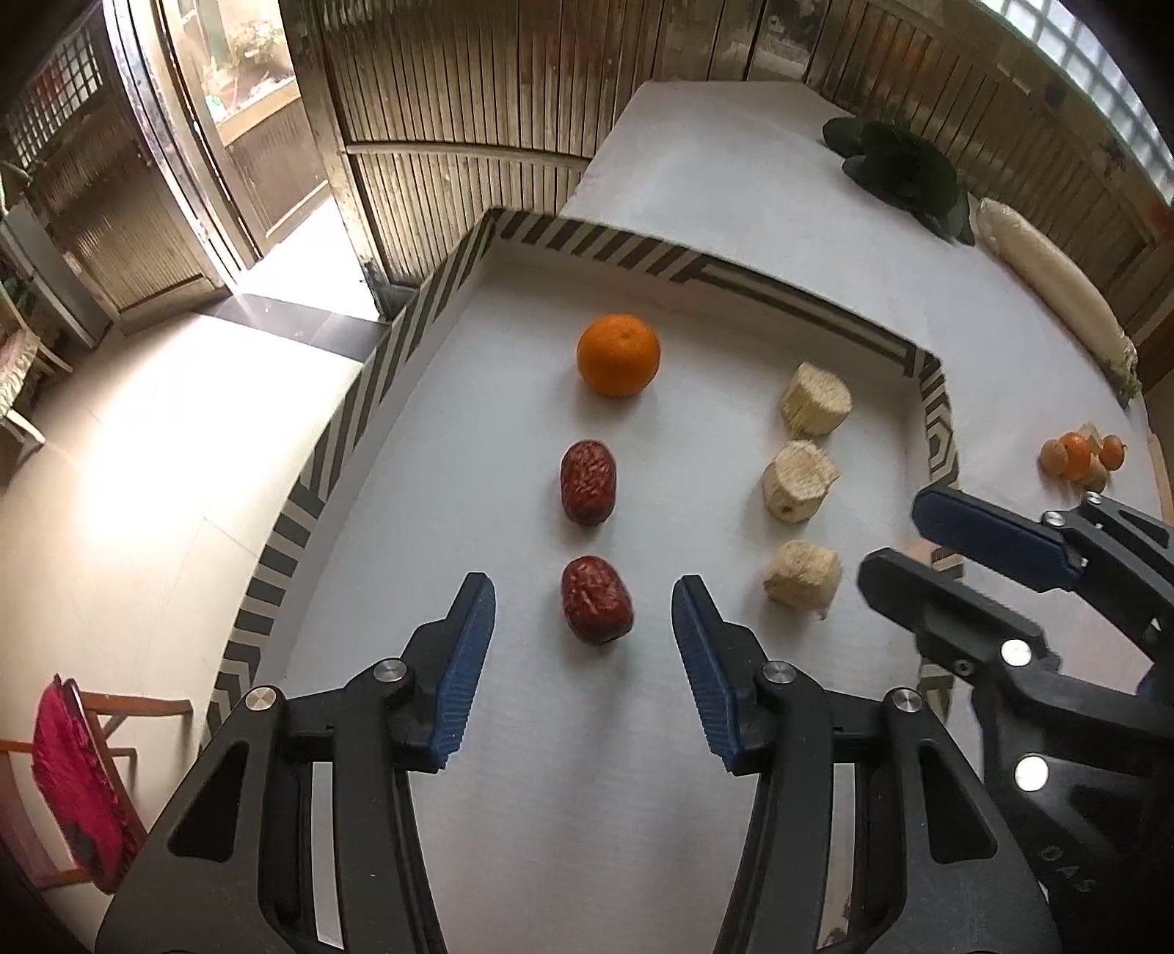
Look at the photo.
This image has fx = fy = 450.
Q: Looking at the picture, what's the actual width of the small orange at (x=617, y=352) (millimeters)? Just the number.
A: 31
Q: Judging by the image, how wide do you think the red date at (x=596, y=604) is (millimeters)? Just the number.
A: 20
Q: Which is the more distant of the small orange at (x=617, y=352) and the red date at (x=596, y=604)?
A: small orange
Q: How far from the camera would you say the beige chunk at (x=800, y=475) is (millimeters)? Just the number.
A: 148
